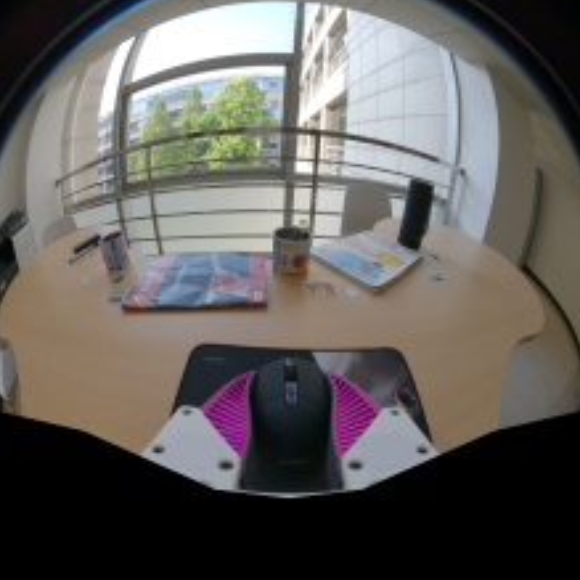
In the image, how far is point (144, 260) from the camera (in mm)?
487

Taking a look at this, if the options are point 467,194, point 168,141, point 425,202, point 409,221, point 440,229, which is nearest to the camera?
point 425,202

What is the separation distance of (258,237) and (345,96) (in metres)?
1.434

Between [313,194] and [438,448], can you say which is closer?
[438,448]

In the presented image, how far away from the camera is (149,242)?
1.790 meters

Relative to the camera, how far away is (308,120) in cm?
141.8

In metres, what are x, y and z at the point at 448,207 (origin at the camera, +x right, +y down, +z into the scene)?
(1.493, -0.766, 1.689)

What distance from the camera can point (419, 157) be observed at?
143.3 cm

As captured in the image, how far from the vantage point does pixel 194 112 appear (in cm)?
123.5

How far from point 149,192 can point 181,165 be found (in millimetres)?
336

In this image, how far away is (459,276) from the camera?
50.9cm

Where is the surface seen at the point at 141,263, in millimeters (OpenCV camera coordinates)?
(-360, -64, 476)

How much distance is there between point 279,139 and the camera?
1.445 metres

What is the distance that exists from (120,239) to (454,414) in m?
0.708

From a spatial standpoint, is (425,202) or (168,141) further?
(168,141)

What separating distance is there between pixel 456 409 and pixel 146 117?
2.317 meters

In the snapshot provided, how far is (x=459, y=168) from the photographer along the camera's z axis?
1.409 m

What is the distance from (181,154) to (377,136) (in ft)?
5.219

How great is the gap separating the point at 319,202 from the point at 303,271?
4.564 ft

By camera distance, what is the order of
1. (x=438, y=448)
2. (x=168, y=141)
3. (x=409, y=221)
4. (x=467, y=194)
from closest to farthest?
1. (x=438, y=448)
2. (x=409, y=221)
3. (x=168, y=141)
4. (x=467, y=194)

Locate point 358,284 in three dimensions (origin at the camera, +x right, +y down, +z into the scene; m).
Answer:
(0.135, -0.010, 0.443)

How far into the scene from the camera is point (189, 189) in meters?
1.561

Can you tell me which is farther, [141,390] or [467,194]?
[467,194]
